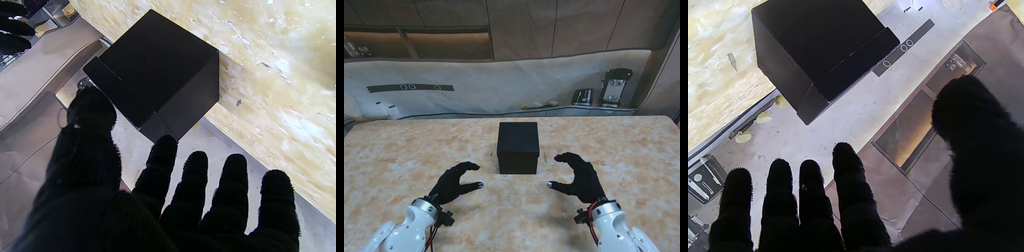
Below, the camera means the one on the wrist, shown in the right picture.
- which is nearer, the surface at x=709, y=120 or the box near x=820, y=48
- The box near x=820, y=48.
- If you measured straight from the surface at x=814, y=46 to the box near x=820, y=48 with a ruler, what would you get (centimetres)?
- 0.7 centimetres.
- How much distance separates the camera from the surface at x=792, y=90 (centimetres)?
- 29.1 centimetres.
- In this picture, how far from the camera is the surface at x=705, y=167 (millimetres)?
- 493 millimetres.
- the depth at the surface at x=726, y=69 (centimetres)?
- 27.5 centimetres.
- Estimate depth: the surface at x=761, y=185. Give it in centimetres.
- 51.3 centimetres.
